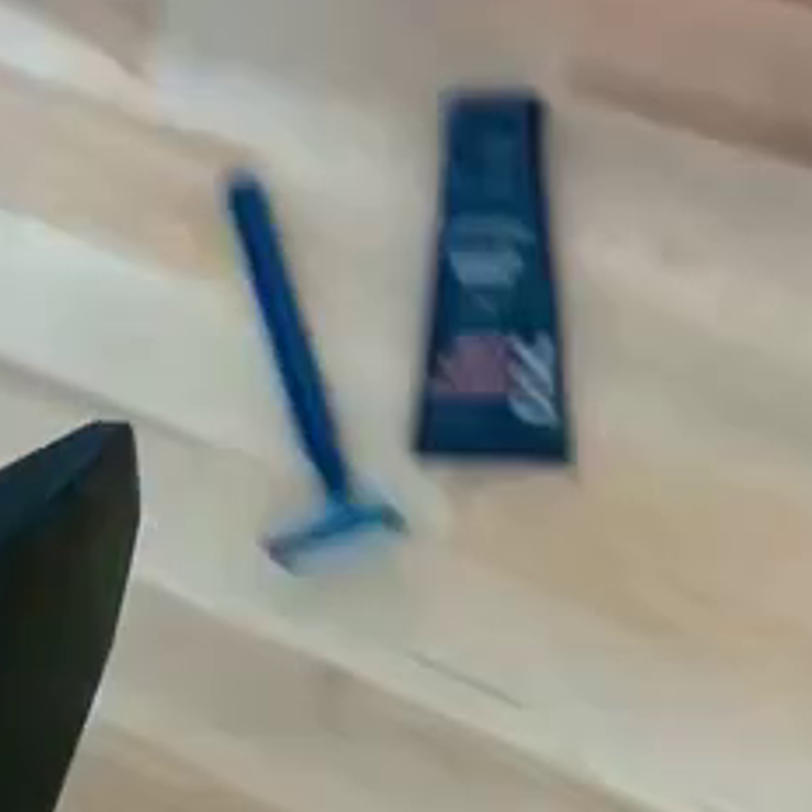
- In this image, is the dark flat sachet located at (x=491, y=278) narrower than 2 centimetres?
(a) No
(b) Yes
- a
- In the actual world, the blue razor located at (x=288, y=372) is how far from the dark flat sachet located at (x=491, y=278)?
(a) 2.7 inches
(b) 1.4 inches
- a
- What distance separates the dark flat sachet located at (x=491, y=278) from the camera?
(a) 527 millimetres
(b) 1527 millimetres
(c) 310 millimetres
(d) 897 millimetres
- c
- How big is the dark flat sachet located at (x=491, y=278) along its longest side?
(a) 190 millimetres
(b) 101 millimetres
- b
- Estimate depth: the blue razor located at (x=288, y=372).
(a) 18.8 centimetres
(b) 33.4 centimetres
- b
